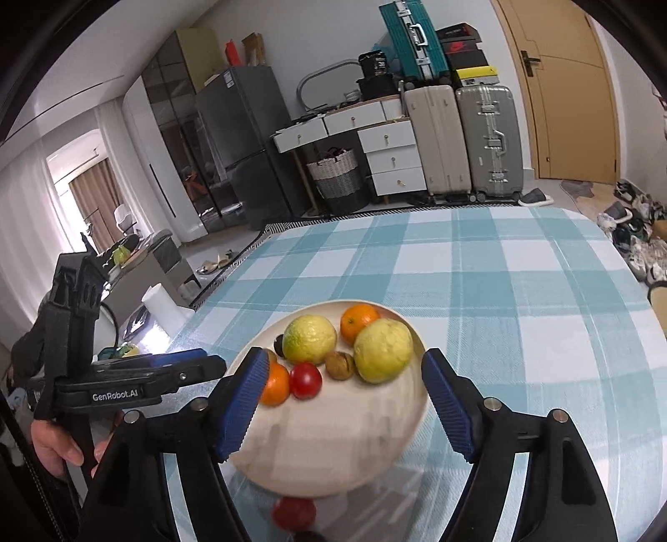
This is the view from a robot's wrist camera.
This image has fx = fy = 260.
As the crow flies, the spot at pixel <418, 93> to the small brown fruit seen at <340, 366> is 59.9 in.
Ranking the spot at pixel <305, 199> and the red fruit seen at <305, 380> by depth, the farther comes out as the spot at pixel <305, 199>.
In terms of distance to the camera, between the spot at pixel <501, 110> and the small brown fruit seen at <340, 366> the larger belongs to the spot at pixel <501, 110>.
